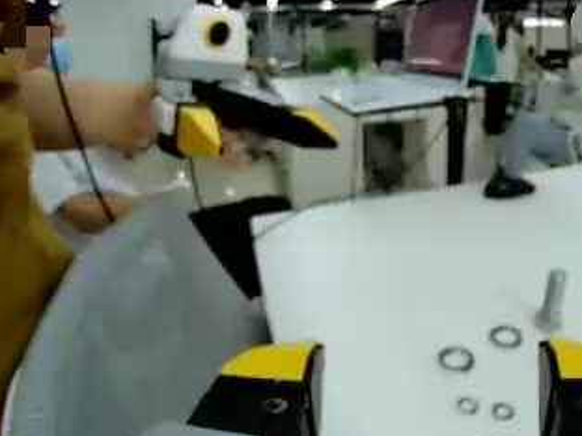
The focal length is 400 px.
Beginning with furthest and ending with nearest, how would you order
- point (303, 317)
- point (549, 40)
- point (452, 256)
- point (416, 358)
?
point (549, 40)
point (452, 256)
point (303, 317)
point (416, 358)

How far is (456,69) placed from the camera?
2.350 ft

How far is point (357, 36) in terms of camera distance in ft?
13.611

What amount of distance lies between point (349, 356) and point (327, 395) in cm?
5.3

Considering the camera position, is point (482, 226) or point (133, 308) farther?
point (482, 226)

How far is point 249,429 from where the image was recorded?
0.249 feet

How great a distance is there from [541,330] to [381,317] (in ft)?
0.550

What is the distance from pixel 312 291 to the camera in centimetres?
46.7

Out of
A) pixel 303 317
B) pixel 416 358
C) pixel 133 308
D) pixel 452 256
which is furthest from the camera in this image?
pixel 452 256

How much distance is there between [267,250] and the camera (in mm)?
572

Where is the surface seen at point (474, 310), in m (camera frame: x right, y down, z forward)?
(0.189, 0.103, 0.382)

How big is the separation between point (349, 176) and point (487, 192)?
1708 millimetres

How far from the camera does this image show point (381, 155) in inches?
111.60

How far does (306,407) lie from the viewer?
0.084 metres

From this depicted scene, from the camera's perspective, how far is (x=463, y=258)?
481mm

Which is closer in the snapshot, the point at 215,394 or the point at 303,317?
the point at 215,394

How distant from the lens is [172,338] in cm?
31.2

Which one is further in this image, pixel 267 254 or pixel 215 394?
pixel 267 254

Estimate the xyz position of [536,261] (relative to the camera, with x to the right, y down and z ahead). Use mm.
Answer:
(310, 65, 438)

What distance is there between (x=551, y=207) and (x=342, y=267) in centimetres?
38.9

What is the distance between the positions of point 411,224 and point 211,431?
55.9 cm

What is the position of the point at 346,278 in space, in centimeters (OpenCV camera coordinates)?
(6.5, 7.5, 48.1)

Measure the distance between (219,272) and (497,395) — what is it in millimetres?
310
